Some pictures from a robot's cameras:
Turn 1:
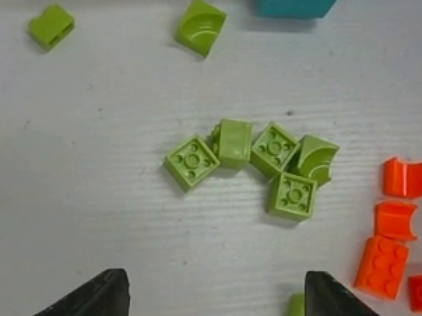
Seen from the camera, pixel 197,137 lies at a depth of 219 millimetres.
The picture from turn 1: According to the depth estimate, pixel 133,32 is 241 millimetres from the camera.
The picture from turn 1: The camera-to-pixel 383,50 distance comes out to 263 millimetres.
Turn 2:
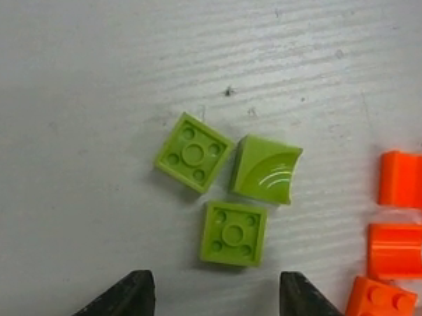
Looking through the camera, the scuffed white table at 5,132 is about 153 millimetres away.
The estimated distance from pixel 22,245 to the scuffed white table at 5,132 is 31 millimetres.
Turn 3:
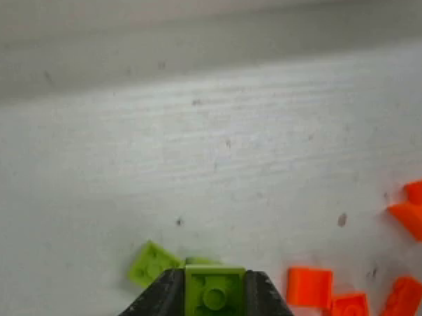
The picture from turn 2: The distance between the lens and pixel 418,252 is 155 millimetres.
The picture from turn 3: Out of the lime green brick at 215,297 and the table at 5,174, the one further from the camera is the table.
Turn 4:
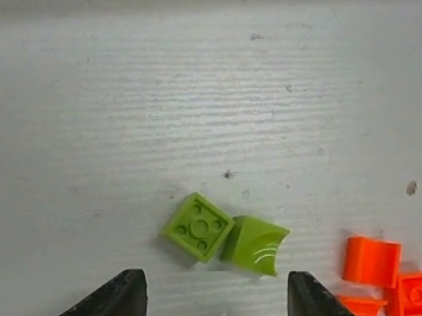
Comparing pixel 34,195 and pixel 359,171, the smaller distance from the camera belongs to pixel 34,195.
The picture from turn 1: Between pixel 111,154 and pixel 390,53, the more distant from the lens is pixel 390,53.
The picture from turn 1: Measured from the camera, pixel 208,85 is 241 millimetres away.
